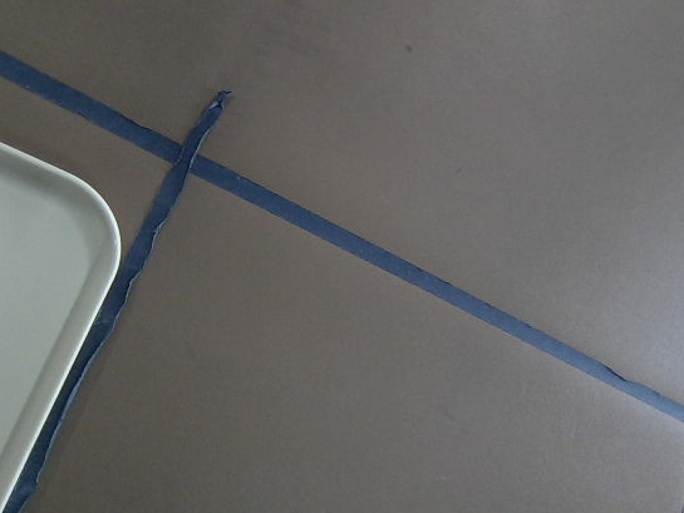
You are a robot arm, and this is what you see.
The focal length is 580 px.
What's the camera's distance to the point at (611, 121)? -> 36.9 centimetres
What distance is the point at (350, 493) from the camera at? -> 31.4 centimetres
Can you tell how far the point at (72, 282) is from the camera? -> 26.2 centimetres
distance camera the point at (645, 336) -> 38.4 centimetres
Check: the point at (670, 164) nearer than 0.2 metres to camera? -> no
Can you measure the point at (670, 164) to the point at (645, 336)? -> 11.7 centimetres
